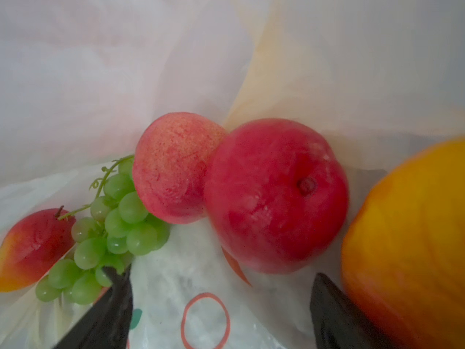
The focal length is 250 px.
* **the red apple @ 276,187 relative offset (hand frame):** 0.019 metres right; 0.035 metres up; 0.012 metres forward
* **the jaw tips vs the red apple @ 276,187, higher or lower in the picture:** lower
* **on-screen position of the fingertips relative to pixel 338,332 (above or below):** above
